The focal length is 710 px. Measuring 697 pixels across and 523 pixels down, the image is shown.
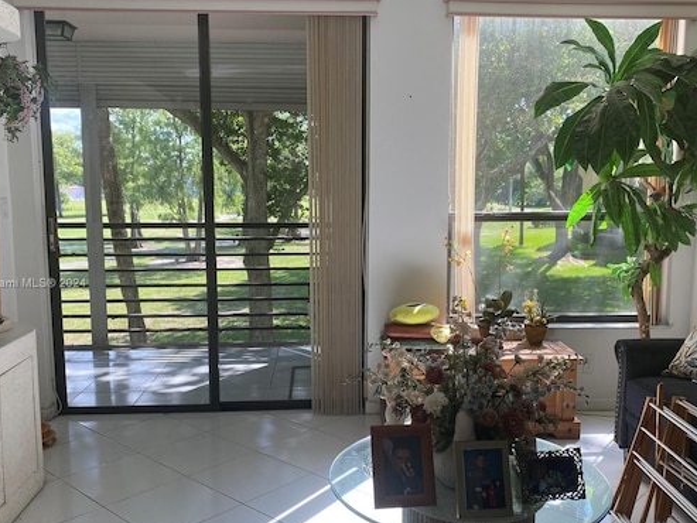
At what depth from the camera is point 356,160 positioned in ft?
13.6

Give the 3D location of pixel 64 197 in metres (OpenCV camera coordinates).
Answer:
(-1.70, -0.38, 4.26)

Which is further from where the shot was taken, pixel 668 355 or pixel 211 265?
pixel 211 265

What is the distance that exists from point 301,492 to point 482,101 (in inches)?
97.9

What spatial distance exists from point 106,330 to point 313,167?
5.61ft

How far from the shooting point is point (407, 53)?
4091mm

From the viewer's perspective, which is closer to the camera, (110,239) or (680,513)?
(680,513)

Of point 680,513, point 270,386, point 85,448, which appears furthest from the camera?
point 270,386

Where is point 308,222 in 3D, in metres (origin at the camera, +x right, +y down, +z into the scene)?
(-0.24, -0.23, 4.25)

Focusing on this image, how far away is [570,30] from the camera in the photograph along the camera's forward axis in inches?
166

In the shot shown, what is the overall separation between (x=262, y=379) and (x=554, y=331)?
1.86 meters

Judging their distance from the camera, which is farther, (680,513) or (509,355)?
(509,355)

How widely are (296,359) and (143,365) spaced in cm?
103

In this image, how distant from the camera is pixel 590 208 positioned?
13.3 feet

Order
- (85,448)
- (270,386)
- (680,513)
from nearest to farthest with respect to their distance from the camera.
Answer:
(680,513), (85,448), (270,386)

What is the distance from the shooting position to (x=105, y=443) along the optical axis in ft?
12.5

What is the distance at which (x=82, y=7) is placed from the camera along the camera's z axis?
12.8 ft

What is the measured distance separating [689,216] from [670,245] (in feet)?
0.75

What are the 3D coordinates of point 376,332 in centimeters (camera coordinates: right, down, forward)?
(17, 43, 426)

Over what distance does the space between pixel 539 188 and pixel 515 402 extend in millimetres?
2396

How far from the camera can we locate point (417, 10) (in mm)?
4071

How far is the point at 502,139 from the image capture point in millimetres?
4272

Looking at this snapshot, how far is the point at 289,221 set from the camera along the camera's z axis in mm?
4351
